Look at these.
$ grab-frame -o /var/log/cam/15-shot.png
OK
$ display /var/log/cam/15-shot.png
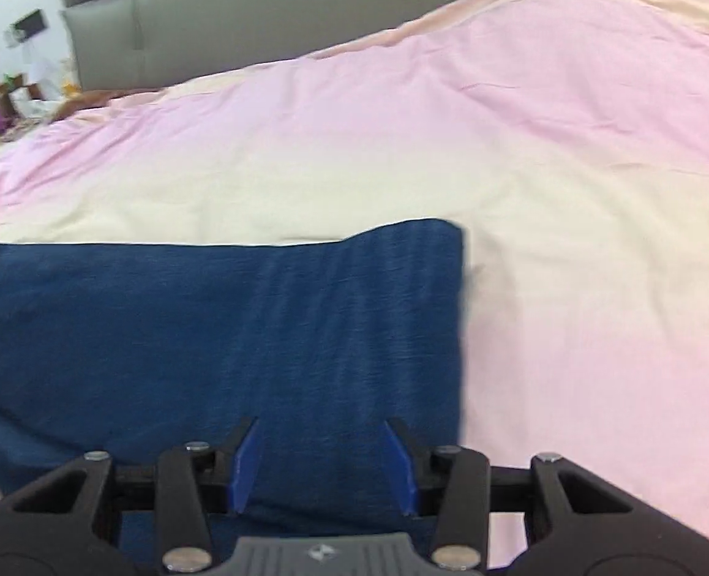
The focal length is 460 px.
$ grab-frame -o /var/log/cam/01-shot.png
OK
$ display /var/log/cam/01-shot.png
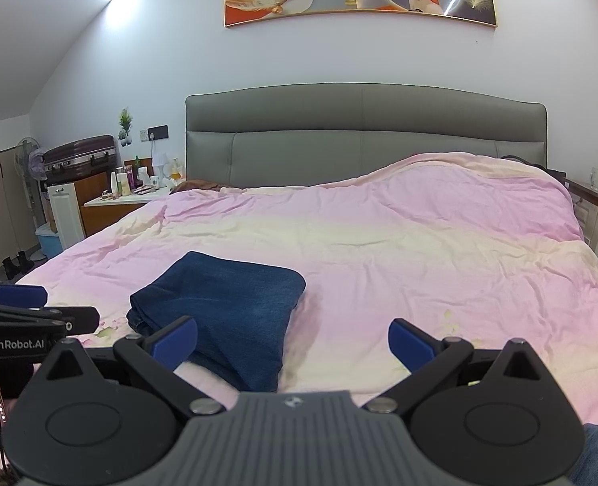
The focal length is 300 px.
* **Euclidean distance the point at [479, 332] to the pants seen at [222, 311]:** 45 centimetres
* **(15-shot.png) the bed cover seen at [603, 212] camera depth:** 34 centimetres
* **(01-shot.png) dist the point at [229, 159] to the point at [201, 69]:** 65 centimetres
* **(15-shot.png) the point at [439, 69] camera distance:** 57 centimetres
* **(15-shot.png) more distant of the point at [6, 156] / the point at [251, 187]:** the point at [6, 156]
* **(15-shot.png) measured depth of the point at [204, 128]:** 58 centimetres
